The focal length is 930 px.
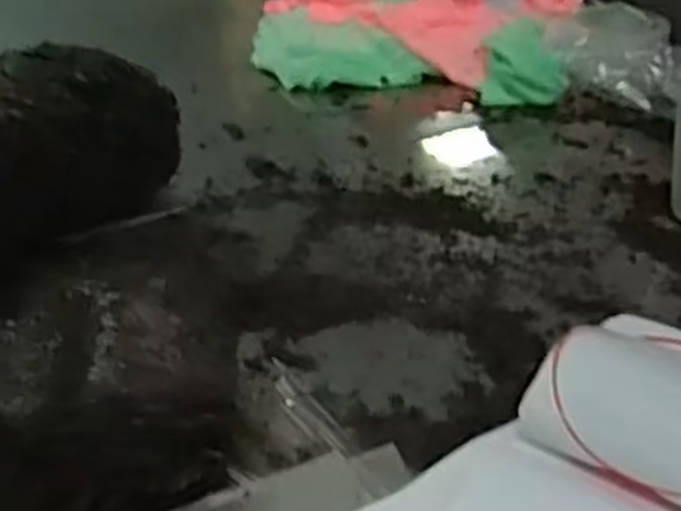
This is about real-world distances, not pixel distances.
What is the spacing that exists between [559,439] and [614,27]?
860 mm

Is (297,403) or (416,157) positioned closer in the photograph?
(297,403)

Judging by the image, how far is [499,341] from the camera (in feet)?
2.502

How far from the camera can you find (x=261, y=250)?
0.903 metres

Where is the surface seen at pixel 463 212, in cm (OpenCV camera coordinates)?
(12.5, -4.4, 94.6)

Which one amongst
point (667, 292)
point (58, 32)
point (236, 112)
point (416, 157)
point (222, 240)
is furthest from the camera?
point (236, 112)

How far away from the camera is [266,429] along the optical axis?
0.680m

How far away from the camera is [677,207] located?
922 millimetres

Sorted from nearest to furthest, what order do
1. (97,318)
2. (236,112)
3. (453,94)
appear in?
(97,318), (453,94), (236,112)

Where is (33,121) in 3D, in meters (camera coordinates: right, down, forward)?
(-0.268, -0.117, 0.810)

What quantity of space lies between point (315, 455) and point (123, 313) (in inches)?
6.67

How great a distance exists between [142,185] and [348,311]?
0.928 feet

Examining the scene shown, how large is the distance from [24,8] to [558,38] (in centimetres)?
85.5

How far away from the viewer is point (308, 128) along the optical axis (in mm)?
1139

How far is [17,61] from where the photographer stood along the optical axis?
2.872ft

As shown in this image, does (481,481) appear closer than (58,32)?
Yes

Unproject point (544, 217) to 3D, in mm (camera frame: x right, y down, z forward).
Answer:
(206, -38, 939)

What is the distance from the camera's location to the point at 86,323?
0.660 metres

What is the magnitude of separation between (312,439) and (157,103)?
419 millimetres

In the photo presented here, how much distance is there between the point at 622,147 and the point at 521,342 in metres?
0.402

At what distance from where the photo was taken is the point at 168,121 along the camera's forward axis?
945mm

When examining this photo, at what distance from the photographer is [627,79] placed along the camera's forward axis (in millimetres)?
1177
